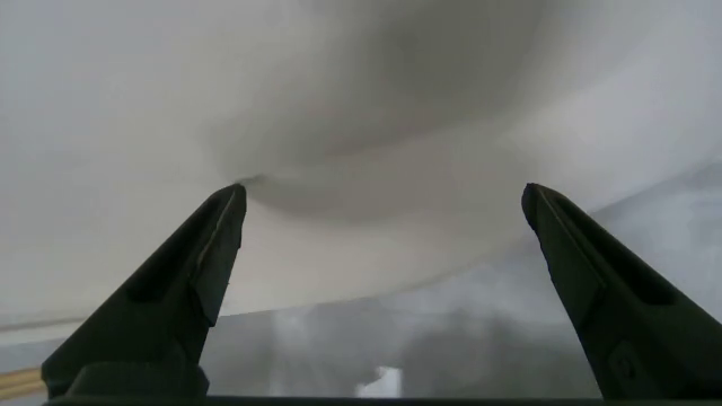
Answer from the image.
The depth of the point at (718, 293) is 47.2 cm.
